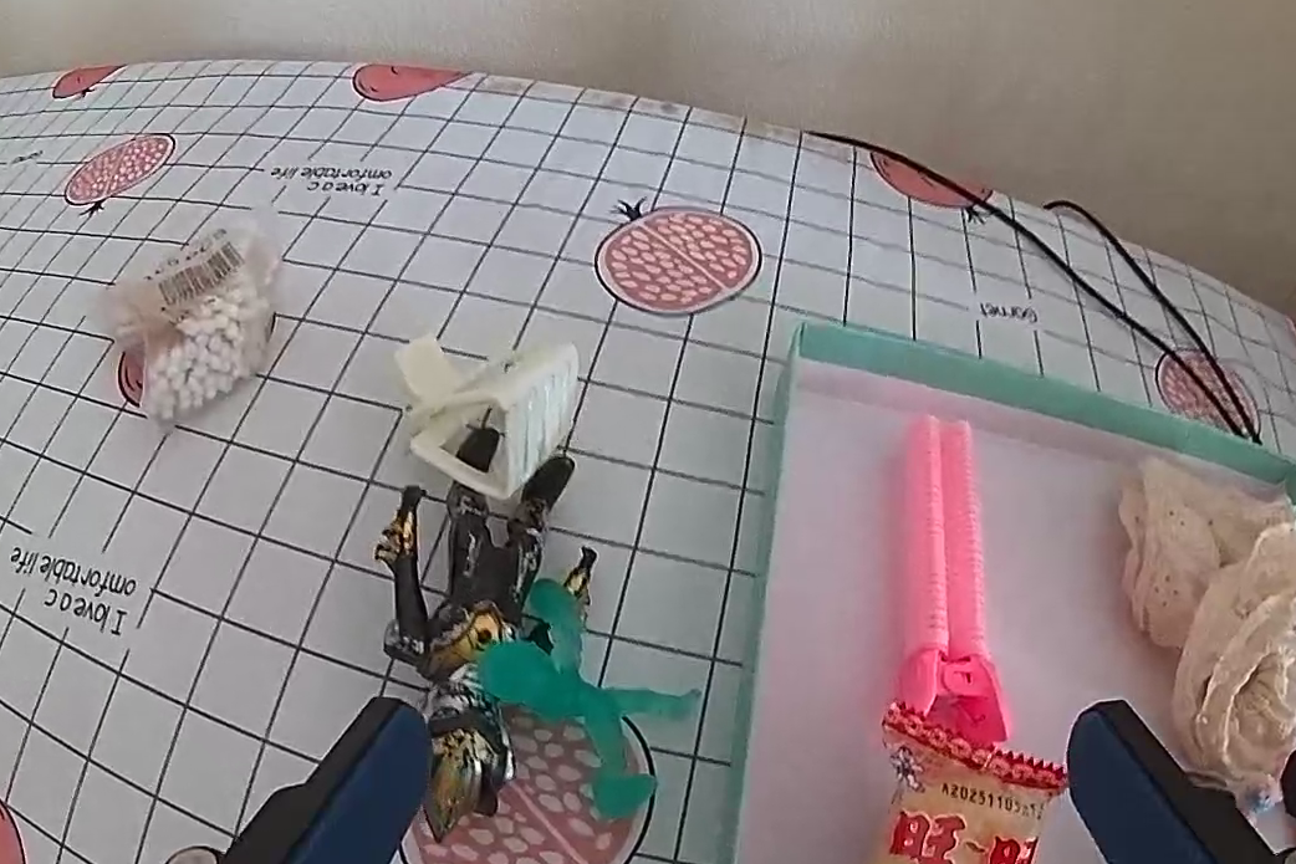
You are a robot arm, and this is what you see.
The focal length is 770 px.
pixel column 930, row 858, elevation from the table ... 3.7 cm
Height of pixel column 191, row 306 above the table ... 3.4 cm
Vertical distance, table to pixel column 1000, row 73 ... 4.2 cm
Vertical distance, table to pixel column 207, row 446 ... 0.0 cm
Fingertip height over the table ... 7.5 cm
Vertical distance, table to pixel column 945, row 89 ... 2.1 cm
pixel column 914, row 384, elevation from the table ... 1.6 cm
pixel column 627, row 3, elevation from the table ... 2.7 cm
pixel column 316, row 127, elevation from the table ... 0.0 cm
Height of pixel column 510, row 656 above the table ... 3.1 cm
